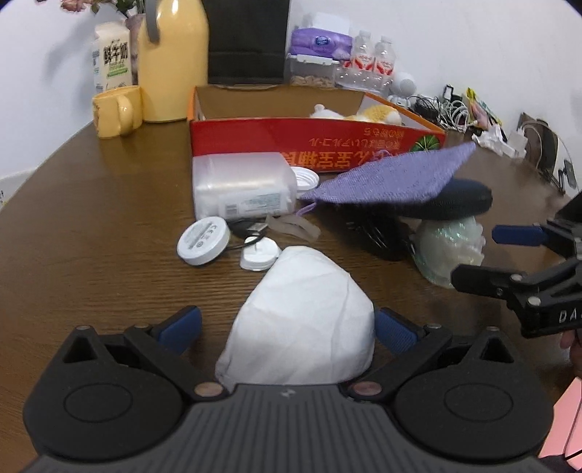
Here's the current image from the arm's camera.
Prompt: If the gripper fingers can only open to 7 cm, is the white disc at (203, 244) narrow enough to fit between them? Answer yes or no.
Response: yes

Prompt: what move in the camera's directions, left/right, up/down and forward/back, gets the purple pouch at (392, 178) to where the white disc at (203, 244) is? [cm]
Response: left: 13.3 cm, down: 4.7 cm, back: 0.5 cm

